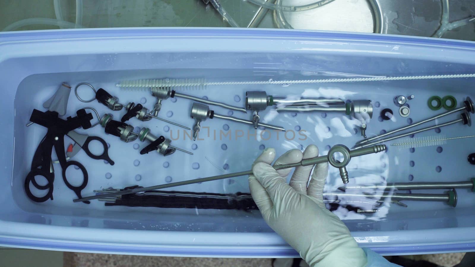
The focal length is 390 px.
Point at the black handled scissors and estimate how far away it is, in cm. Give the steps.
Location: (59, 146)
Edges: (44, 201), (61, 119)
Span in the image = sqrt((61 - 44)^2 + (201 - 119)^2) = 84 px
Real span: about 13.5 cm
Depth = focal length * real span / span in the image = 390 * 13.5 / 84 = 62.7 cm
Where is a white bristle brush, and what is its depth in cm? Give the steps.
Location: (164, 84)
Edges: (115, 85), (205, 83)
Span in the image = sqrt((205 - 115)^2 + (85 - 83)^2) = 90 px
Real span: about 14.7 cm
Depth = focal length * real span / span in the image = 390 * 14.7 / 90 = 63.7 cm
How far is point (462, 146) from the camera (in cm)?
65.2
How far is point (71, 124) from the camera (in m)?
0.617
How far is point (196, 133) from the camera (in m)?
0.651
